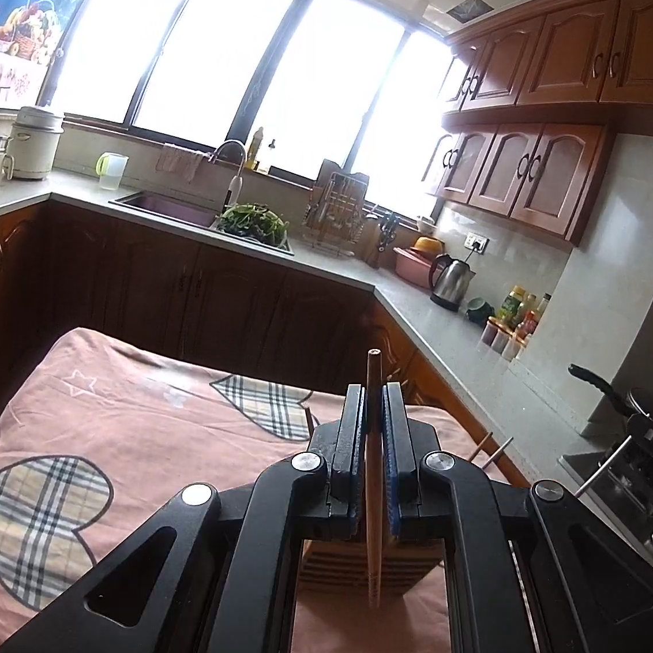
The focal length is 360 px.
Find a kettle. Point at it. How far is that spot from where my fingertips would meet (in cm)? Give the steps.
Where the fingertips would meet: at (368, 395), depth: about 13.1 cm
Kettle: at (449, 290), depth: about 160.0 cm
Forward = object depth - fingertip depth = 160.0 - 13.1 = 146.9 cm
Right of the fingertips: about 36.5 cm
Down from the fingertips: about -9.2 cm
Straight-line distance = sqrt(forward^2 + right^2 + down^2) = sqrt(146.9^2 + 36.5^2 + (-9.2)^2) = 151.6 cm
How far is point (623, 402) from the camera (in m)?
0.61
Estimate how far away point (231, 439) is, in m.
0.46
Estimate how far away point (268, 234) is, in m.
1.46
